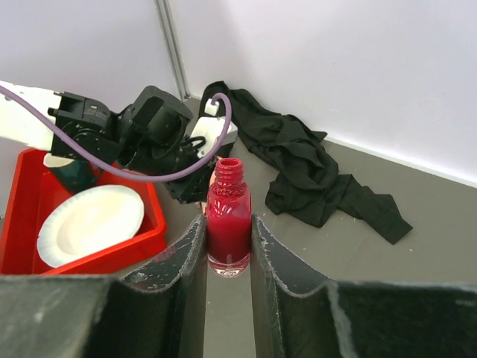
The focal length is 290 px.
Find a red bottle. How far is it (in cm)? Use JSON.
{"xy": [229, 201], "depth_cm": 12.2}
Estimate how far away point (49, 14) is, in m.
0.689
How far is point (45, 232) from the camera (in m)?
0.577
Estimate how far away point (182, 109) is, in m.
0.392
